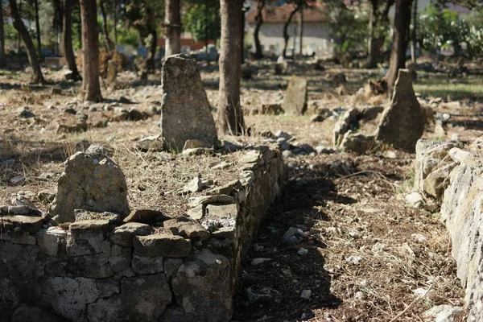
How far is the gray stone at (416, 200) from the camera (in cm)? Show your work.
Opposite edges: (405, 200), (423, 200)
Real size ≈ 23.3 cm
Size in pixels = 423 − 405 = 18 px
Focal length ≈ 600 px
Distance from the camera = focal length × real size ÷ size in pixels = 600 × 23.3 ÷ 18 = 776.7 cm
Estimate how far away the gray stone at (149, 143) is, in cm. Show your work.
Opposite edges: (135, 147), (163, 142)
Real size ≈ 37.5 cm
Size in pixels = √((163 − 135)² + (147 − 142)²) = 28 px
Distance from the camera = focal length × real size ÷ size in pixels = 600 × 37.5 ÷ 28 = 803.6 cm
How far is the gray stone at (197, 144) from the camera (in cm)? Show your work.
Opposite edges: (182, 149), (212, 147)
Real size ≈ 37.9 cm
Size in pixels = √((212 − 182)² + (149 − 147)²) = 30 px
Distance from the camera = focal length × real size ÷ size in pixels = 600 × 37.9 ÷ 30 = 758.0 cm
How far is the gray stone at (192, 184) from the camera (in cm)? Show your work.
Opposite edges: (183, 192), (201, 177)
Real size ≈ 22.9 cm
Size in pixels = √((201 − 183)² + (192 − 177)²) = 23 px
Distance from the camera = focal length × real size ÷ size in pixels = 600 × 22.9 ÷ 23 = 597.4 cm
